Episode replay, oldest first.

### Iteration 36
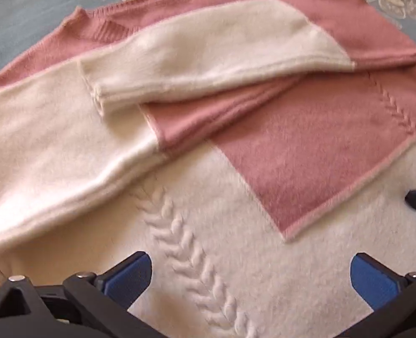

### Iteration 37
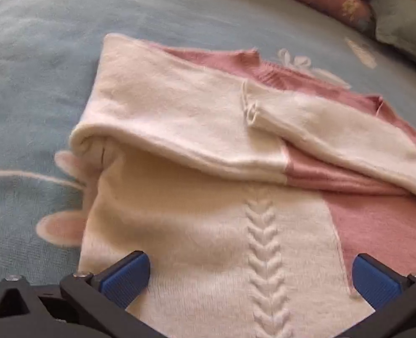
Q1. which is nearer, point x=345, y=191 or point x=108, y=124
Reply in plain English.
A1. That's point x=108, y=124.

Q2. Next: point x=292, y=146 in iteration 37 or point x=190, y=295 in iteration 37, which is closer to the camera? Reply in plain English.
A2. Point x=190, y=295 in iteration 37.

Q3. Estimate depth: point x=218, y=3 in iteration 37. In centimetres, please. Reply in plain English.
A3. 47.3 cm from the camera.

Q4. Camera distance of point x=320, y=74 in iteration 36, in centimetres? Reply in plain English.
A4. Maybe 25.5 cm.

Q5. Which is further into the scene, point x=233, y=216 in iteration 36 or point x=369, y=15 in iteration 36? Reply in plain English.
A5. Looks like point x=369, y=15 in iteration 36.

